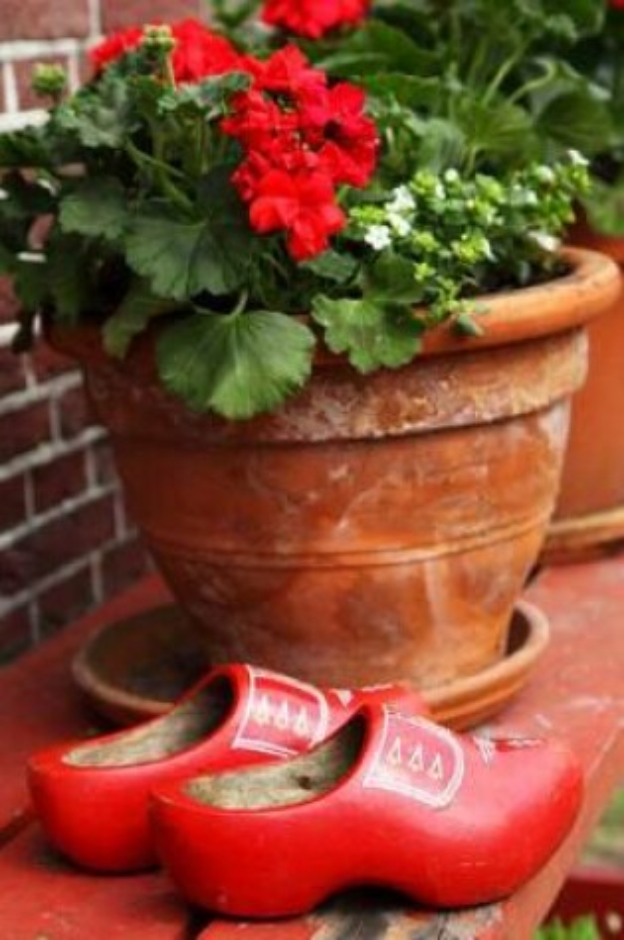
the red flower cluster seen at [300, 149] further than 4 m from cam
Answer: no
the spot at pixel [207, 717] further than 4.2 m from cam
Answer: no
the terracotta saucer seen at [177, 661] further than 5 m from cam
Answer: no
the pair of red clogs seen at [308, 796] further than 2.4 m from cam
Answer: no
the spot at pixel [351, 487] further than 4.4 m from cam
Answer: no
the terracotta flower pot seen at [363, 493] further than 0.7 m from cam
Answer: yes
